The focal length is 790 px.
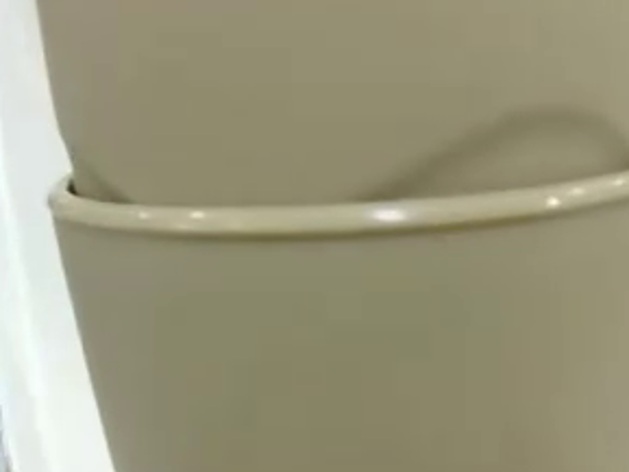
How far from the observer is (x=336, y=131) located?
0.063m

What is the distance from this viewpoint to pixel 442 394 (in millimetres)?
68

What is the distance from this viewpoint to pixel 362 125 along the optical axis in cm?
6.3

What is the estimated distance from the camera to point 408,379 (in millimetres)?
68

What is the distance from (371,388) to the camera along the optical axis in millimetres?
68
